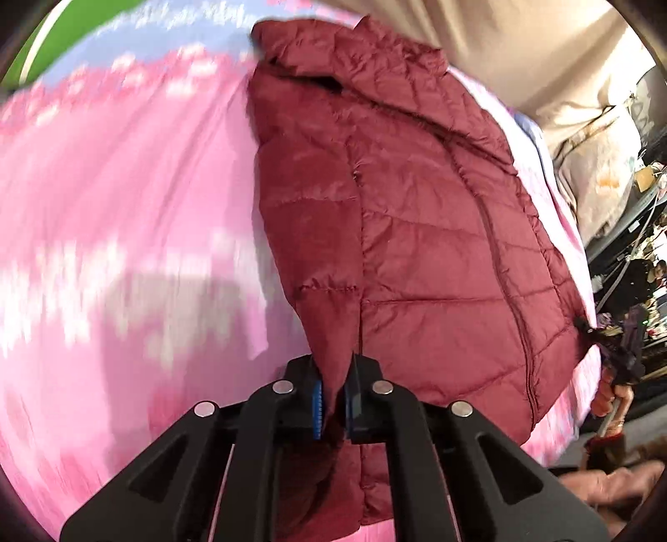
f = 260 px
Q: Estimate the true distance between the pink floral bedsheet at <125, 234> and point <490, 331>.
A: 271 mm.
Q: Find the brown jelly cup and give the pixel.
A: There isn't a brown jelly cup in this view.
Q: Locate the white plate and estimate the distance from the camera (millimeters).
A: This photo doesn't show any white plate.
